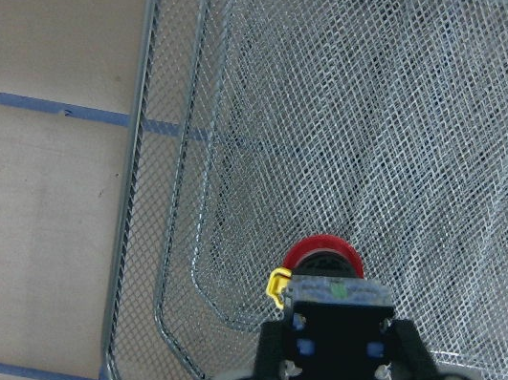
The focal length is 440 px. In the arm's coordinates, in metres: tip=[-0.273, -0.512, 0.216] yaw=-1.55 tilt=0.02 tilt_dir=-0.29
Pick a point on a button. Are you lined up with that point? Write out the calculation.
Button: at (323, 256)
Going straight down, the gripper lands at: (336, 347)
Gap right in the image ~ -0.002 m
Gap up in the image ~ 0.025 m
Image right, in the arm's axes = (cos(yaw), sin(yaw)) = (cos(-1.55), sin(-1.55)) = (0.021, -1.000)
Image up, in the arm's axes = (-sin(yaw), cos(yaw)) = (1.000, 0.021)
Move = gap right * image right + gap up * image up = -0.002 * (0.021, -1.000) + 0.025 * (1.000, 0.021) = (0.025, 0.003) m
Goal = tip + move = (-0.273, -0.512) + (0.025, 0.003) = (-0.248, -0.509) m
Distance to move = sqrt(0.025**2 + 0.003**2) = 0.025 m
Lined up (within 0.02 m)? 0.025 >= 0.02, so no
